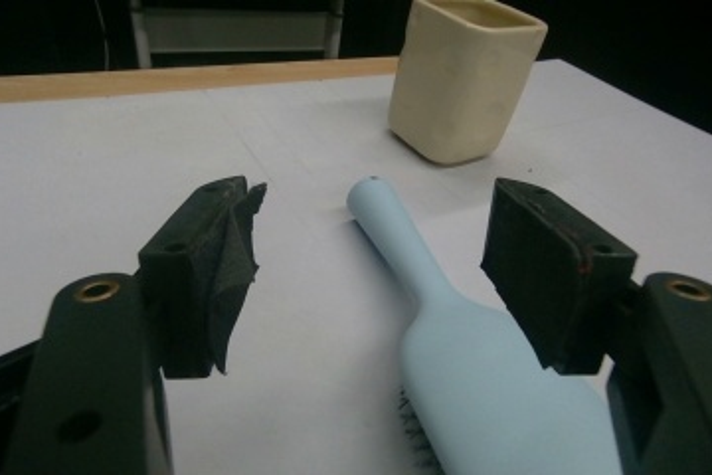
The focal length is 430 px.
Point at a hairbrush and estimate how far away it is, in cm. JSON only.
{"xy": [481, 365], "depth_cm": 16.4}
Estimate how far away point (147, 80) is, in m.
0.433
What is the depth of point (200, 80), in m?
0.453
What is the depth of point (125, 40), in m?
1.431
